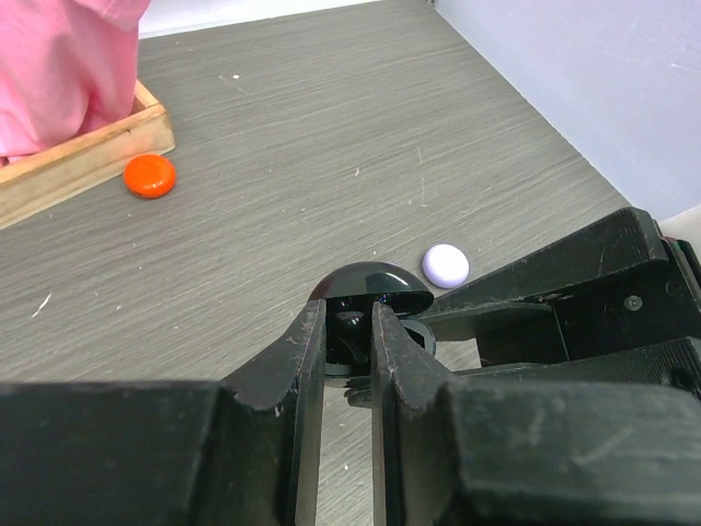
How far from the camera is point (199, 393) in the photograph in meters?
0.04

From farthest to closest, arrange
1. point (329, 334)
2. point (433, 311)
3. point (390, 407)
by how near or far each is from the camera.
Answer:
point (433, 311), point (329, 334), point (390, 407)

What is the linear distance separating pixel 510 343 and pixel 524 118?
0.53m

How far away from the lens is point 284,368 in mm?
88

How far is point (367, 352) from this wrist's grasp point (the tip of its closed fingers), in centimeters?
1.6

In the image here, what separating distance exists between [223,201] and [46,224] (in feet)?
0.54

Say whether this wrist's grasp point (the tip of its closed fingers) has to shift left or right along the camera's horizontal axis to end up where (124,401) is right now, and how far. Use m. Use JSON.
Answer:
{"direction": "left", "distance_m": 0.016}

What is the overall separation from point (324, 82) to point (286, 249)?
27.3cm

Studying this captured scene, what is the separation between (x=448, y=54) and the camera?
2.210ft

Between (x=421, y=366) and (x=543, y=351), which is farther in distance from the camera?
(x=543, y=351)

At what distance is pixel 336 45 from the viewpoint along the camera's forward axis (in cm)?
62.9

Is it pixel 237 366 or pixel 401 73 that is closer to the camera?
pixel 237 366

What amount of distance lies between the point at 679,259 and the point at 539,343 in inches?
2.46

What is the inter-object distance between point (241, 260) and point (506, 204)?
32.8cm

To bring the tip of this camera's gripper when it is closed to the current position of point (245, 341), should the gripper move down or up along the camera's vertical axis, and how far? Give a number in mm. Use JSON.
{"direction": "down", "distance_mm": 52}

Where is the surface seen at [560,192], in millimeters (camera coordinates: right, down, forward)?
(277, -95, 564)

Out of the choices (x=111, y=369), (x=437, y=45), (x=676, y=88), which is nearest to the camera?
(x=111, y=369)

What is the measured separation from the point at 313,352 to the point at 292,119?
47.9cm

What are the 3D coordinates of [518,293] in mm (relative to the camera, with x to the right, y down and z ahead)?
(65, 11, 166)

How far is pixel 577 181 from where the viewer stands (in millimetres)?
582

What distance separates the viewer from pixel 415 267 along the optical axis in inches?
18.06

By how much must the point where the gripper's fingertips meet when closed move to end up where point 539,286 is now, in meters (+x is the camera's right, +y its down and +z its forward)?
(0.074, -0.009, 0.013)

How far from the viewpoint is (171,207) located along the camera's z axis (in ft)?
1.44

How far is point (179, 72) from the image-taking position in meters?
0.54

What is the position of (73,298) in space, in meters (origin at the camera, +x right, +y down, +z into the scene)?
(-0.242, 0.030, 0.373)

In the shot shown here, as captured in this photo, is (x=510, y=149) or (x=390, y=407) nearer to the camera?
(x=390, y=407)

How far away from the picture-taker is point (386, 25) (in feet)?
2.23
